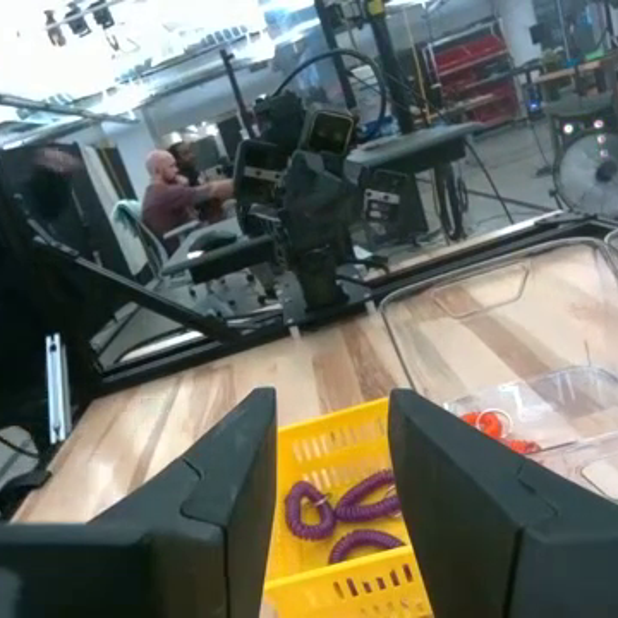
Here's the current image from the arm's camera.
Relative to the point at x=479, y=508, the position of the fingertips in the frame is higher.
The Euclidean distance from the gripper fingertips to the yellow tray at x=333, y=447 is 30.7 centimetres.
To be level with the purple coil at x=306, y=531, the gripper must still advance 18.5 centimetres.
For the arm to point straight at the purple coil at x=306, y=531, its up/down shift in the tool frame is 19.7 centimetres down.
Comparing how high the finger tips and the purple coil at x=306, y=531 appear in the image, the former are higher.
